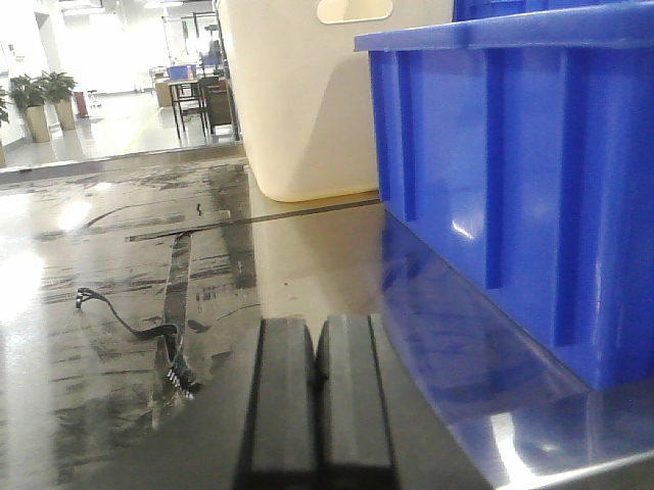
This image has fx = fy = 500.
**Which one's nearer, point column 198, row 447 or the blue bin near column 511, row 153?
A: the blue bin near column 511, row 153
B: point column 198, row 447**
B: point column 198, row 447

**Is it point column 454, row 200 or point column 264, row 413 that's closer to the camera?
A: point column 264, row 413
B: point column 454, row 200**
A: point column 264, row 413

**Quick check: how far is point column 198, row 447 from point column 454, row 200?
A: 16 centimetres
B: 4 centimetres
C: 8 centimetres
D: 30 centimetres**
D: 30 centimetres

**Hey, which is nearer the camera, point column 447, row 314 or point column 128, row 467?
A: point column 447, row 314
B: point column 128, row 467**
B: point column 128, row 467

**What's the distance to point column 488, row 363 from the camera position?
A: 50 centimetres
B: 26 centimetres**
B: 26 centimetres

